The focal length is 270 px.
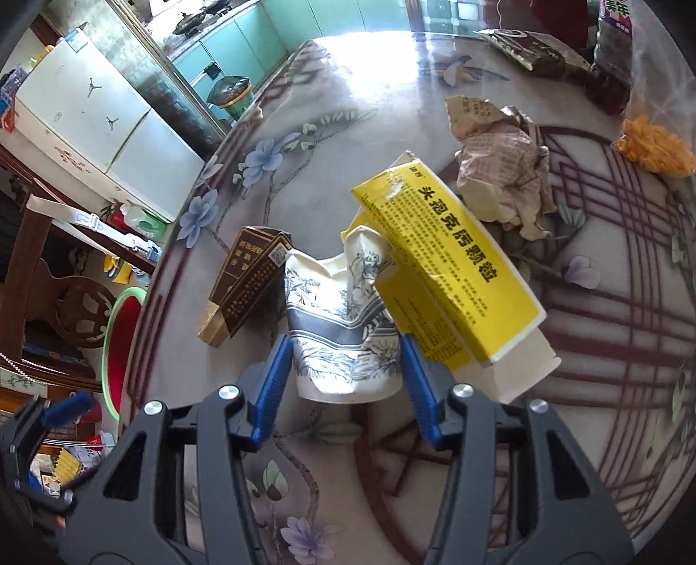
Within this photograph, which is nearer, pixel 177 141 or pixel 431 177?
pixel 431 177

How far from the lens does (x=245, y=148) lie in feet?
0.855

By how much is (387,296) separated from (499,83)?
0.895ft

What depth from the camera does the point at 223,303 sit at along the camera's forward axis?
0.512 feet

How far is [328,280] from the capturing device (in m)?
0.143

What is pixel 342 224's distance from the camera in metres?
0.191

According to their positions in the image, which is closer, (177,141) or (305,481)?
(305,481)

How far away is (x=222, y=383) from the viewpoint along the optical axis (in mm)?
173

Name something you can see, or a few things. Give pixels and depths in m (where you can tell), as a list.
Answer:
- yellow medicine box [448,265]: 0.111 m
- brown cigarette box [248,283]: 0.162 m
- flowered tablecloth [331,144]: 0.225 m
- crushed blue-and-white paper cup [344,322]: 0.126 m
- crumpled paper wrapper [505,174]: 0.111 m
- dark packet [531,48]

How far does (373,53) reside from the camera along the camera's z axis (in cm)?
27.8

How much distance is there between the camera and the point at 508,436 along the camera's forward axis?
0.061 metres

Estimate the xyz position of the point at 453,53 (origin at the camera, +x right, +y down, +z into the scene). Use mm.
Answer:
(140, -289, 243)

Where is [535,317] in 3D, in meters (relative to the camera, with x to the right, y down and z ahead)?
(0.083, 0.020, 0.095)

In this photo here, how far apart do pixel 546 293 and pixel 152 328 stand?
33.3 cm

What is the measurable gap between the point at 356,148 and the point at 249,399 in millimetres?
206

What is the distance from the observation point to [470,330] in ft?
0.322

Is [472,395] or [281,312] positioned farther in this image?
[281,312]

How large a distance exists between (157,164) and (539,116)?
1.735m
